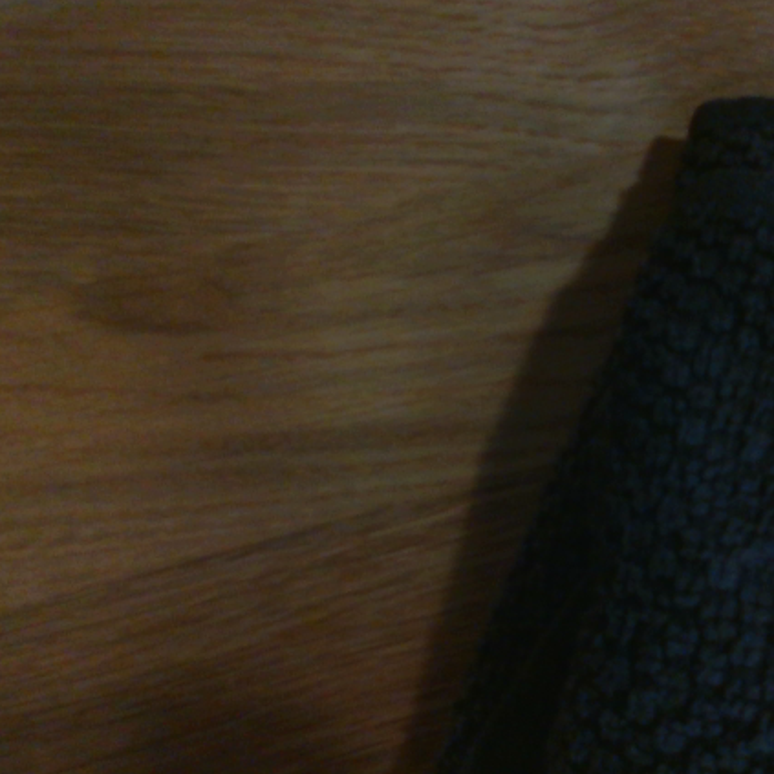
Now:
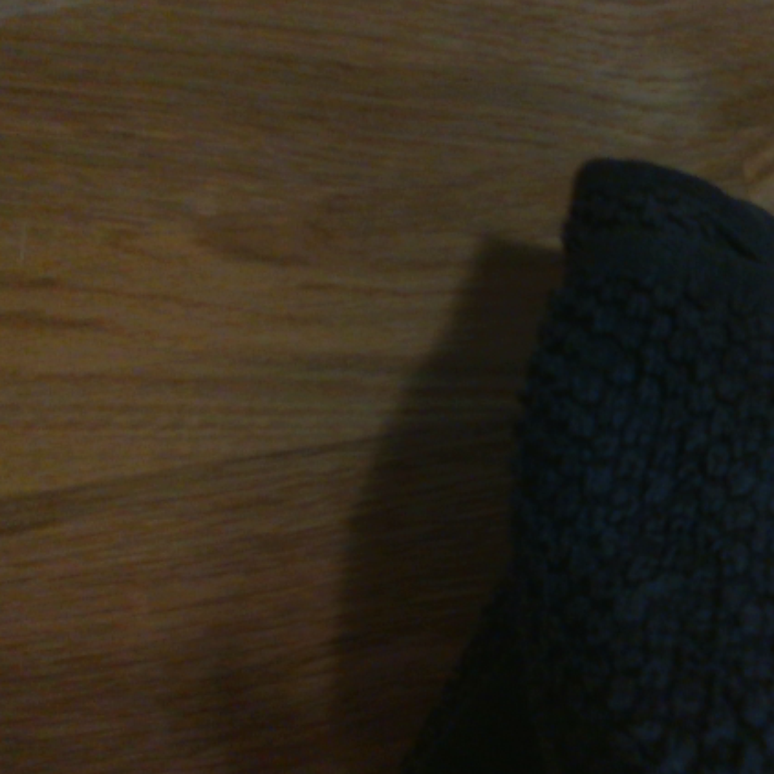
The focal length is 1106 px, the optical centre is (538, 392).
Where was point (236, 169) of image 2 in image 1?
[115, 224]
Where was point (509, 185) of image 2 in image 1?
[442, 215]
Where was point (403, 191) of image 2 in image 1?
[317, 232]
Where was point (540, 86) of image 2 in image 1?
[467, 96]
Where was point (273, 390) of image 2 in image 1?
[182, 485]
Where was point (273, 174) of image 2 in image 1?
[159, 227]
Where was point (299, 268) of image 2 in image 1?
[200, 335]
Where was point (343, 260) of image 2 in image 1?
[252, 321]
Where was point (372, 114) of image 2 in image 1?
[271, 145]
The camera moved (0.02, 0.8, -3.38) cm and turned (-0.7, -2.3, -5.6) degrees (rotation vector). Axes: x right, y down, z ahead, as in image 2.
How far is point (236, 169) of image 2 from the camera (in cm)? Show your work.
Same point in image 1: (115, 224)
Lens distortion: small
Without the rotation = (115, 224) rotated by (0.7, 2.3, 5.6) degrees = (183, 175)
Shift in x = 183 − 236 = -53 px
Pixels from centre = 183 − 538 = -355 px
Depth = (focal length × move right − pixels from centre × move ahead) / shift = (1106 × 0.02 − (-355) × (-3.38)) / (-53) = (22.12 − 1199.9) / (-53) = -1177.78 / (-53) = 22.2 cm
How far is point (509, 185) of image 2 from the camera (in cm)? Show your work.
Same point in image 1: (442, 215)
Lens distortion: small
Without the rotation = (442, 215) rotated by (0.7, 2.3, 5.6) degrees = (505, 195)
Shift in y = 195 − 185 = 10 px
Pixels from centre = 195 − 392 = -197 px
Depth = (focal length × move down − pixels from centre × move ahead) / shift = (1106 × 0.8 − (-197) × (-3.38)) / 10 = (884.8 − 665.86) / 10 = 218.94 / 10 = 21.9 cm
